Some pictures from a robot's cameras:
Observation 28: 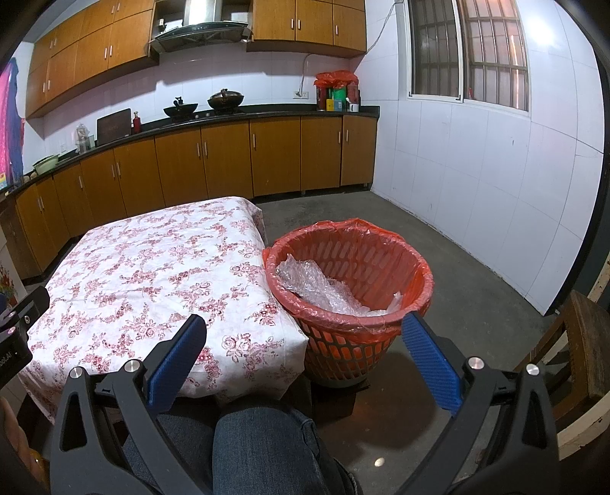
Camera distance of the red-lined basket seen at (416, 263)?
Approximately 38.0 cm.

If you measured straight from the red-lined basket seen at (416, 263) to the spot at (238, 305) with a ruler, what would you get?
Approximately 29.9 cm.

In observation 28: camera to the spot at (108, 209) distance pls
Approximately 144.7 cm.

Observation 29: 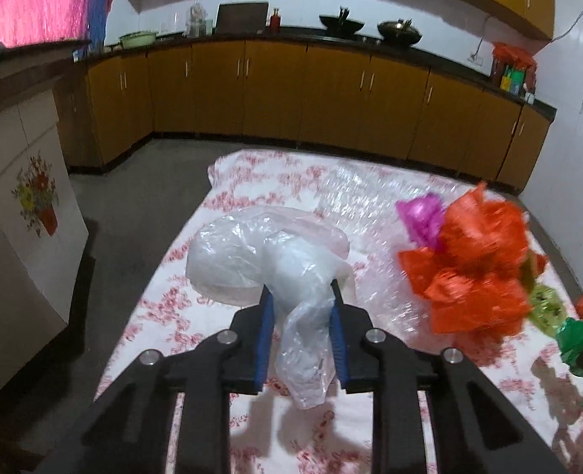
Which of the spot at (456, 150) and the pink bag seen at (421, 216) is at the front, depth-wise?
The pink bag seen at (421, 216).

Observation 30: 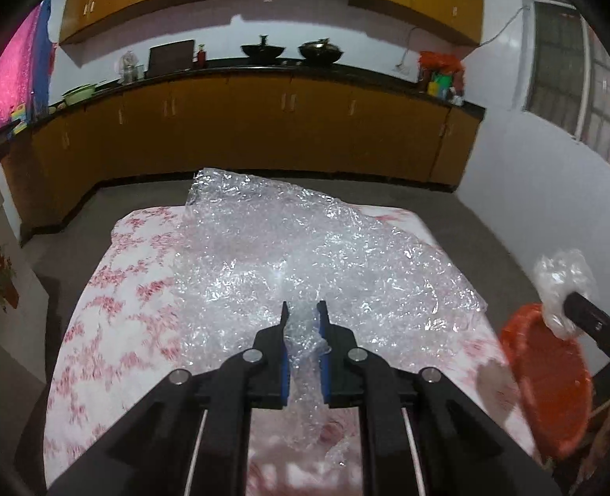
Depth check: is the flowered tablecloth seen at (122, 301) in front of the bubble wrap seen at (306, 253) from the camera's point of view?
No.

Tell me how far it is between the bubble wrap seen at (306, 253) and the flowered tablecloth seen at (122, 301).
Approximately 25.6 cm.

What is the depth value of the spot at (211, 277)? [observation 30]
Approximately 11.6 cm.

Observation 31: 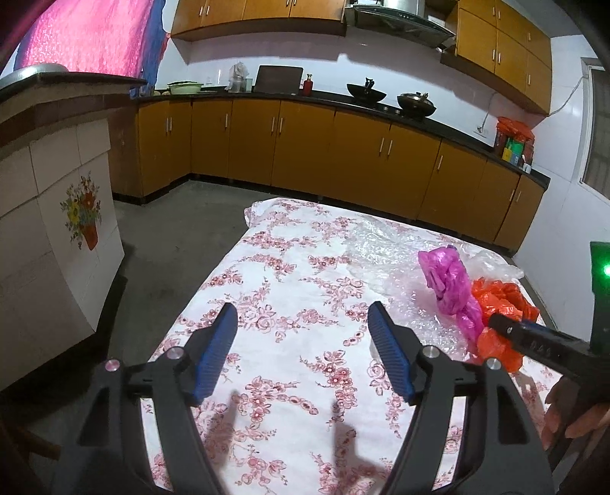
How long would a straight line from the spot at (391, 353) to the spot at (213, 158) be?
Approximately 192.9 cm.

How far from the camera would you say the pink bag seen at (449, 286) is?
Approximately 19.4 cm.

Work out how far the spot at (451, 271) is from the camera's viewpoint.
Approximately 19.8 cm.

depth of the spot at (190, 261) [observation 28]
Approximately 37.0 cm.

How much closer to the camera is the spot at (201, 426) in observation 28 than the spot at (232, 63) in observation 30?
119.7 cm.

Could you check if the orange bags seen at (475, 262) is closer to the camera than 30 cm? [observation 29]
Yes.

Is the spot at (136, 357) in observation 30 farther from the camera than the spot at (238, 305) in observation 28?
No.

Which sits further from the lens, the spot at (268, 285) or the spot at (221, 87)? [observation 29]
The spot at (221, 87).

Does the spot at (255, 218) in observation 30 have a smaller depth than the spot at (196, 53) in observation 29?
Yes.

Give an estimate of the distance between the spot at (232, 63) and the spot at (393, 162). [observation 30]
Approximately 148.6 cm.

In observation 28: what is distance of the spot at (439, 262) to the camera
Approximately 123.0 cm.

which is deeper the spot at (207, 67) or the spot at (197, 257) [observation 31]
The spot at (207, 67).

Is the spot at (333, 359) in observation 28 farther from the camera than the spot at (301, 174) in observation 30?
No.

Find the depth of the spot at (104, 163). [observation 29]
Approximately 127.5 cm.

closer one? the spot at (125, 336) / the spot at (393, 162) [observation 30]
The spot at (125, 336).

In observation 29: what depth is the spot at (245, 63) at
Approximately 130.7 cm.

